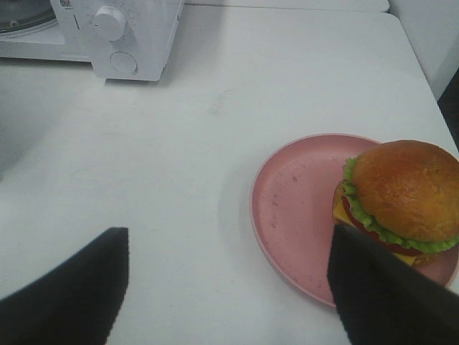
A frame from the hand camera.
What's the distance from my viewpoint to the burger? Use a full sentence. The photo places the burger at a depth of 31 cm.
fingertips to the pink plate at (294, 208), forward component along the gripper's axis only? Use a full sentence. The approach-axis offset between the TCP and the pink plate is 25 cm.
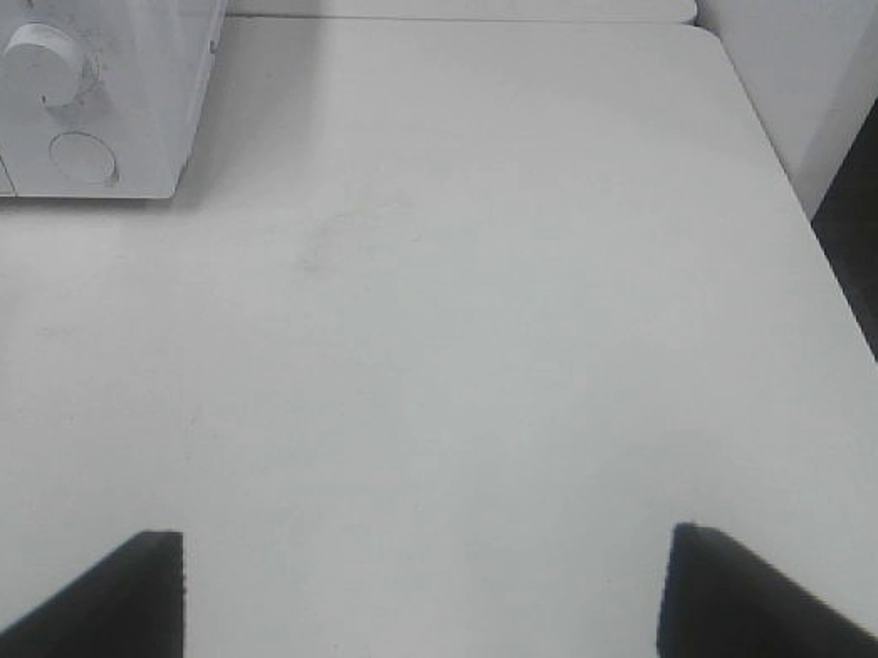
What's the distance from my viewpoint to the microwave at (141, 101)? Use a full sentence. The photo places the microwave at (141, 101) at a depth of 45 cm.
